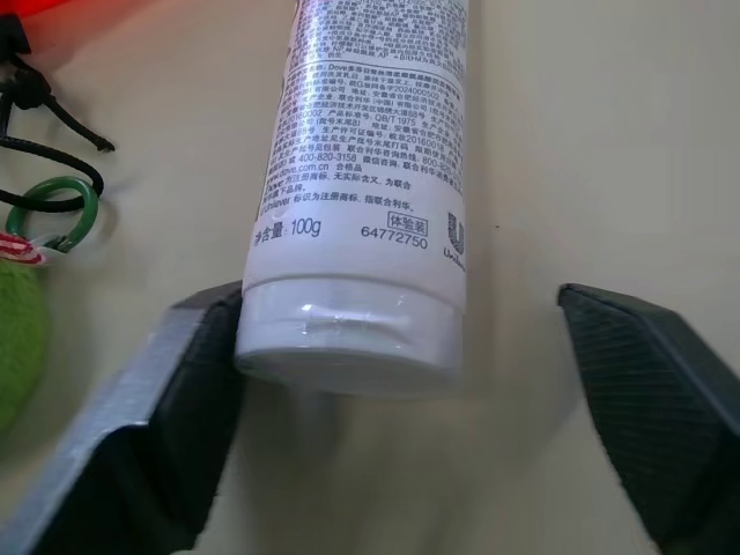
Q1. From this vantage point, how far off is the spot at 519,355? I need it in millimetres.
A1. About 100 mm

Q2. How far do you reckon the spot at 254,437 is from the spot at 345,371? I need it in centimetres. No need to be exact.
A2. About 3 cm

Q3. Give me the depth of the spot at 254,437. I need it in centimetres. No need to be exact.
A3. About 9 cm

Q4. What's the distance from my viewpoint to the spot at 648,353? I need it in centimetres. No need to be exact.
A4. About 7 cm

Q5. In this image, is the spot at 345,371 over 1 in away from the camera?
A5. Yes

